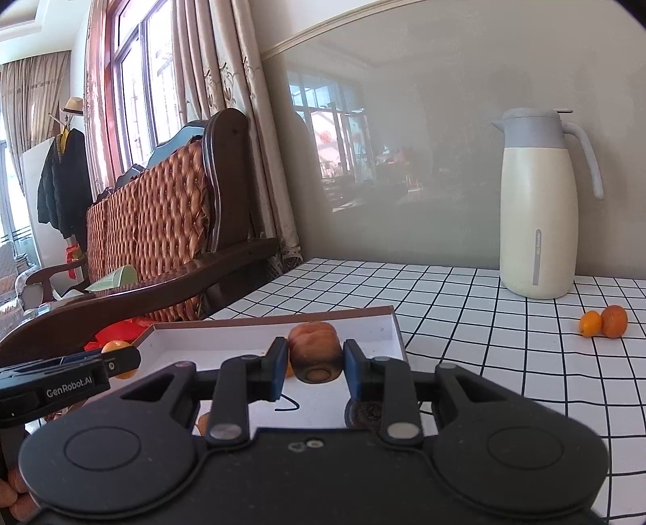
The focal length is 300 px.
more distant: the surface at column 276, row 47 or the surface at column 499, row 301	The surface at column 276, row 47
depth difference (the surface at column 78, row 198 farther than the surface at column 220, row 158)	982 mm
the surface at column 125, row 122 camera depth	1527 mm
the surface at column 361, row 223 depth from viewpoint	659 mm
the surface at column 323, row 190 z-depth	687 mm
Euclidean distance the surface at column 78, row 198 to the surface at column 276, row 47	1894 mm
